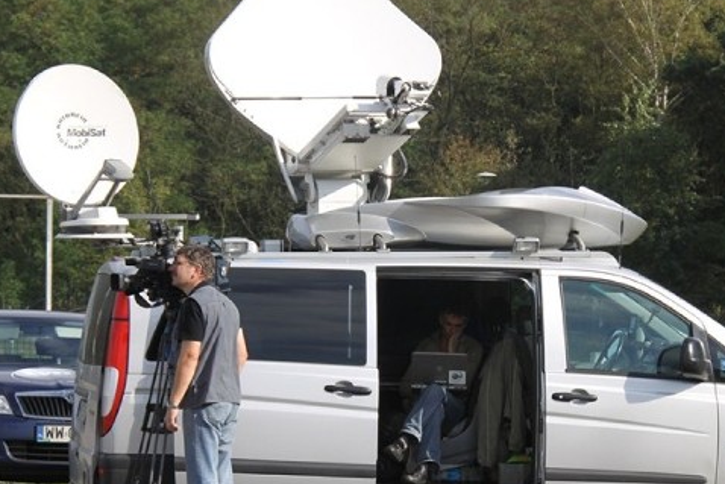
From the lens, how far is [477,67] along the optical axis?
71495mm

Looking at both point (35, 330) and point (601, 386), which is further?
point (35, 330)

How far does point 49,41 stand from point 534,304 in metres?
65.4

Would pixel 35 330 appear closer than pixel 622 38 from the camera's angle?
Yes

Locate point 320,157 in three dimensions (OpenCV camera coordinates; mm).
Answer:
(-312, -637, 14751)

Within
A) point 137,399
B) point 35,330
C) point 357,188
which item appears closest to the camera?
point 137,399

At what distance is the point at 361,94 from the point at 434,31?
56.5 m

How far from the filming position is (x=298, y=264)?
39.4 ft

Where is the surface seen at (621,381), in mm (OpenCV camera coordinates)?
(1591, 859, 12032)

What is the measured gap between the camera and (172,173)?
69089 mm

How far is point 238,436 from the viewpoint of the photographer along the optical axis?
464 inches

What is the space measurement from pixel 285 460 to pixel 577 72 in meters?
60.1

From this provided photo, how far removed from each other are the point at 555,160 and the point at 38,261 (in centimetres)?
1899

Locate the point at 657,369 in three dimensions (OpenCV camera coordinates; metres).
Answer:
(1.83, 0.79, 12.11)

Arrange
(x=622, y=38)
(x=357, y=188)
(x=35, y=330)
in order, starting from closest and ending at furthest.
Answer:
(x=357, y=188), (x=35, y=330), (x=622, y=38)

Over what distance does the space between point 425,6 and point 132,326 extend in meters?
60.7

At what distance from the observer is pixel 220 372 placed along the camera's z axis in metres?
11.1

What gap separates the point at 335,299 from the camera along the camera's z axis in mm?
11980

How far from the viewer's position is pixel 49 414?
54.4 ft

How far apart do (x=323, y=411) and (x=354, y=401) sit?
20 centimetres

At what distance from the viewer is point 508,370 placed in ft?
40.9

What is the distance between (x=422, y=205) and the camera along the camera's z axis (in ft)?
41.4

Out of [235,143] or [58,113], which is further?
[235,143]
